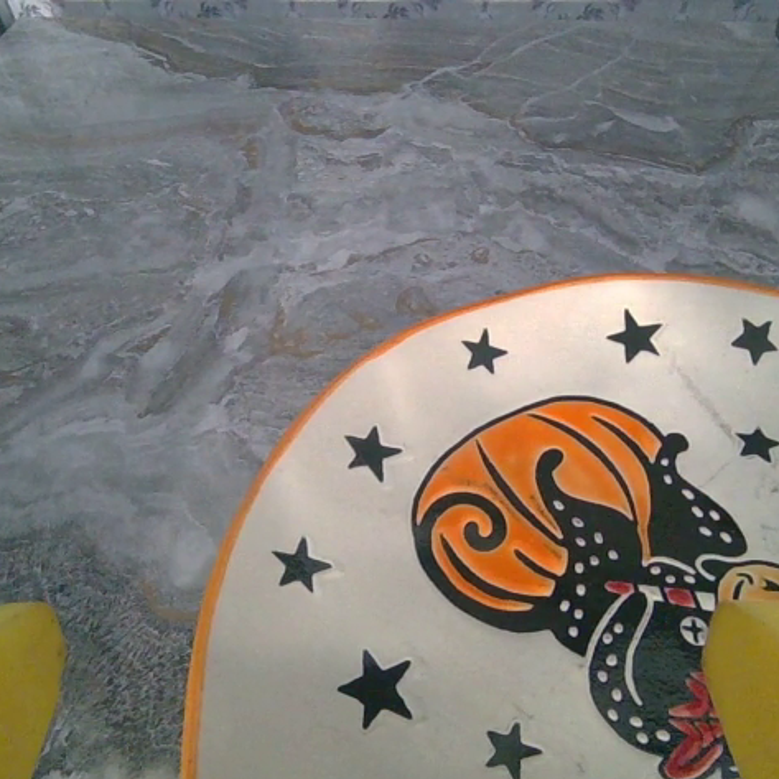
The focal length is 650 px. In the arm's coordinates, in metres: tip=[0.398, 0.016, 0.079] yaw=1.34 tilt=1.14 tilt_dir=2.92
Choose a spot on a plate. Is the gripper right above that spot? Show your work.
Plate: pixel (480, 560)
Where the gripper would land: (384, 721)
Error right in the image ~ 0.022 m
Error up in the image ~ 0.036 m
Image right, in the arm's axes = (cos(yaw), sin(yaw)) = (cos(1.34), sin(1.34)) = (0.229, 0.973)
Image up, in the arm's axes = (-sin(yaw), cos(yaw)) = (-0.973, 0.229)
Move = error right * image right + error up * image up = 0.022 * (0.229, 0.973) + 0.036 * (-0.973, 0.229) = (-0.030, 0.030) m
Target = tip + move = (0.398, 0.016) + (-0.030, 0.030) = (0.368, 0.046) m
Length of the move = sqrt((-0.030)**2 + 0.030**2) = 0.042 m
Lined up (within 0.02 m)? 0.042 >= 0.02, so no
